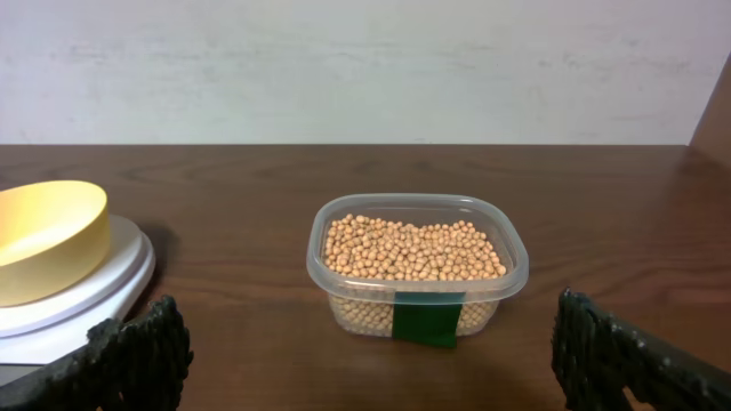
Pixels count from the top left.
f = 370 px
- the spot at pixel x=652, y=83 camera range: 0.564 meters.
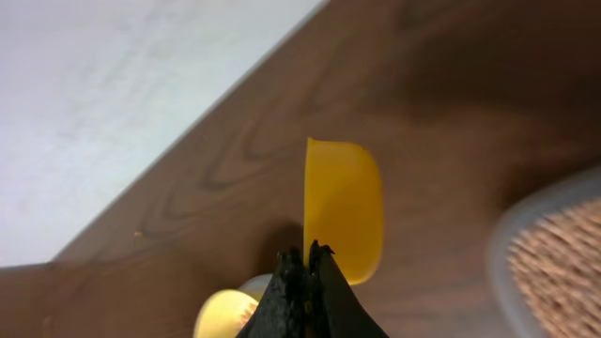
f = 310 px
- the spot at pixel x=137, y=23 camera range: 0.314 meters.
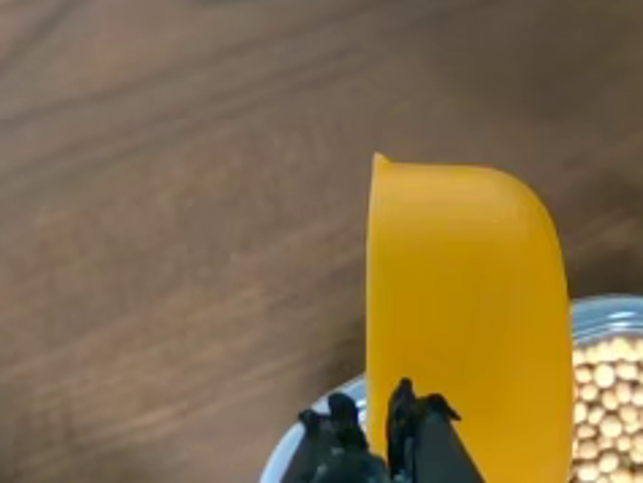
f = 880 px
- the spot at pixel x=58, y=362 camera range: 0.380 meters.
